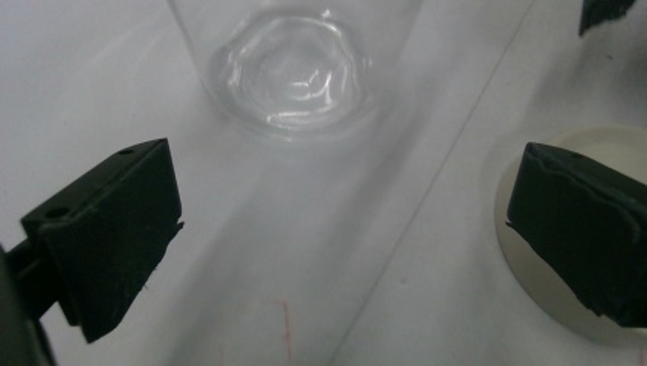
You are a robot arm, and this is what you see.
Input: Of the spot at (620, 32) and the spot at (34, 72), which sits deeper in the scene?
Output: The spot at (620, 32)
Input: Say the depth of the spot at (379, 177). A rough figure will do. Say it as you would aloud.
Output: Fourteen centimetres
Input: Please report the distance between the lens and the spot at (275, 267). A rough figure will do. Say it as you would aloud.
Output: Twelve centimetres
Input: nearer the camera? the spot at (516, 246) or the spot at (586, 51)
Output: The spot at (516, 246)
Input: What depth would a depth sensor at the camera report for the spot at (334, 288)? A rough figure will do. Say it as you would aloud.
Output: Twelve centimetres
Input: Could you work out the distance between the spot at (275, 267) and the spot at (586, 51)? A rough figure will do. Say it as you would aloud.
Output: Nineteen centimetres
